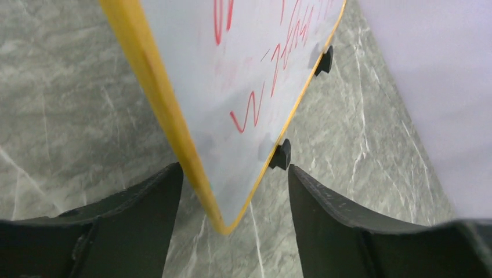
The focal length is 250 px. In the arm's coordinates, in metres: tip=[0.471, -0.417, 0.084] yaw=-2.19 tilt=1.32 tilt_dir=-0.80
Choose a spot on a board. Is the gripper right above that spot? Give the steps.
Board: at (224, 55)
Where the gripper would land: (235, 169)
Offset right in the image ≈ -0.042 m
Offset up in the image ≈ 0.024 m
Image right, in the arm's axes = (cos(yaw), sin(yaw)) = (cos(-2.19), sin(-2.19)) = (-0.580, -0.814)
Image up, in the arm's axes = (-sin(yaw), cos(yaw)) = (0.814, -0.580)
Move = offset right × image right + offset up × image up = -0.042 × (-0.580, -0.814) + 0.024 × (0.814, -0.580) = (0.044, 0.020) m
Goal = tip + move = (0.471, -0.417) + (0.044, 0.020) = (0.515, -0.397) m
Length of the move = √(0.044² + 0.020²) = 0.048 m
Lined up (within 0.02 m)? 0.048 ≥ 0.02, so no
